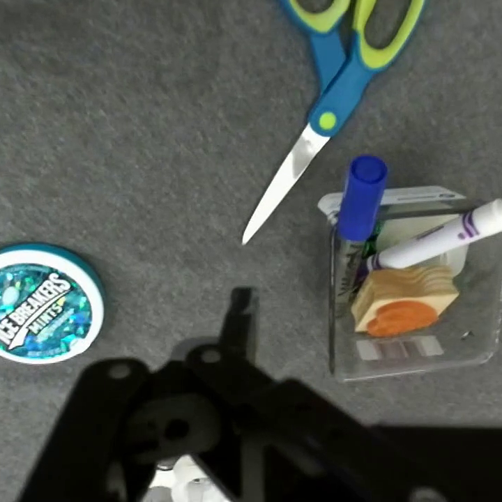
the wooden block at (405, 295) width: 2.4 inches.
